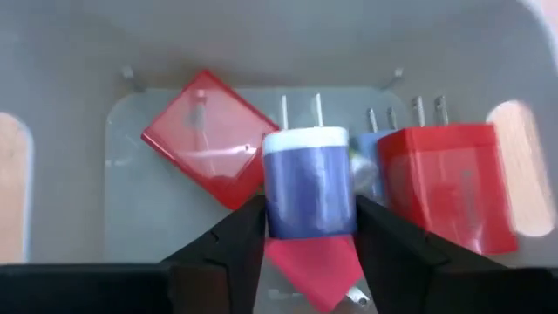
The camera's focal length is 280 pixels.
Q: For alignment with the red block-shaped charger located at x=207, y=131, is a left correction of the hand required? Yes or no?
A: Yes
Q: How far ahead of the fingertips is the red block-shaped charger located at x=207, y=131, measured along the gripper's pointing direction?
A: Around 37 millimetres
